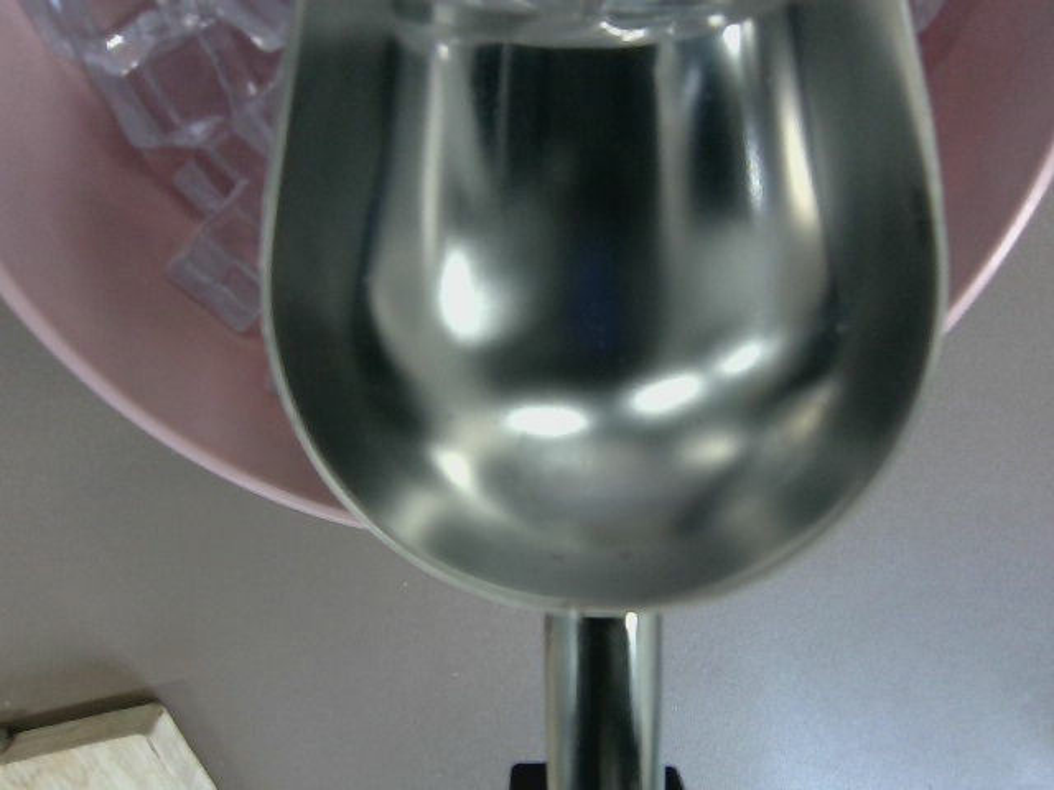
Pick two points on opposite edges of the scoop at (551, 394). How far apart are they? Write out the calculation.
Actual size ≈ 9.9 cm
Edges: (282, 394), (916, 394)
Apparent size = 916 - 282 = 634 px
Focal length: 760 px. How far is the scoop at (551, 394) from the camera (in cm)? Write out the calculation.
Depth = focal length * actual size / apparent size = 760 * 9.9 / 634 = 11.9 cm
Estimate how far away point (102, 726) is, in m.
0.284
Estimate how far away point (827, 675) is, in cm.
31.0
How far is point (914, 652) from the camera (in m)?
0.308
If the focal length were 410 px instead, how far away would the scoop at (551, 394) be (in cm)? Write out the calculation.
Depth = focal length * actual size / apparent size = 410 * 9.9 / 634 = 6.4 cm
